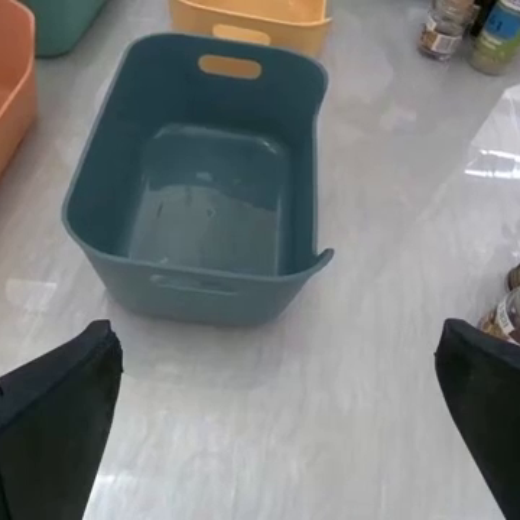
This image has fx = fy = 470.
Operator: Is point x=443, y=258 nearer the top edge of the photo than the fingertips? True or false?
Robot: true
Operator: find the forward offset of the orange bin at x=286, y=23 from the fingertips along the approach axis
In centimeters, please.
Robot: approx. 31.2 cm
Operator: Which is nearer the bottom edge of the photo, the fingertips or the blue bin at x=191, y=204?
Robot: the fingertips
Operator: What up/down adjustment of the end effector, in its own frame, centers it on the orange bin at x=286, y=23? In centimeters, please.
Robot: up 10.8 cm
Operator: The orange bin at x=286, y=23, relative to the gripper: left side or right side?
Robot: right
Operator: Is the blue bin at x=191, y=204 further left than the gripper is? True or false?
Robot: true
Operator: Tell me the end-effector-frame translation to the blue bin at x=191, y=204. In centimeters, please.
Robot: left 4.4 cm, down 2.2 cm, forward 24.8 cm
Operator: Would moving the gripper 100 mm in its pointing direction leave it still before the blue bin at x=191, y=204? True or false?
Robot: true
